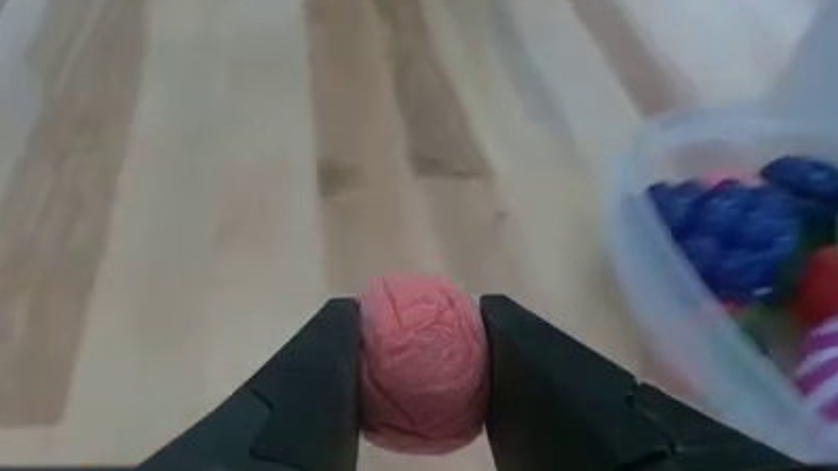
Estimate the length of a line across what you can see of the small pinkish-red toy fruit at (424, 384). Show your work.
Real size ~ 2.4 cm
Opposite edges: (424, 275), (424, 453)
Size in the image = 453 - 275 = 178 px
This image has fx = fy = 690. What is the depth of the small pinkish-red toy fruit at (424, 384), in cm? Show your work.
Depth = focal length * real size / size in the image = 690 * 2.4 / 178 = 9.3 cm
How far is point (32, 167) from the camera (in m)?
0.299
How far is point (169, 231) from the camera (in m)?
0.277
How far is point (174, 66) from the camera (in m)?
0.364
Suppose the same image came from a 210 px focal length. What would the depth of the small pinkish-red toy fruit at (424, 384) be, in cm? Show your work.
Depth = focal length * real size / size in the image = 210 * 2.4 / 178 = 2.8 cm
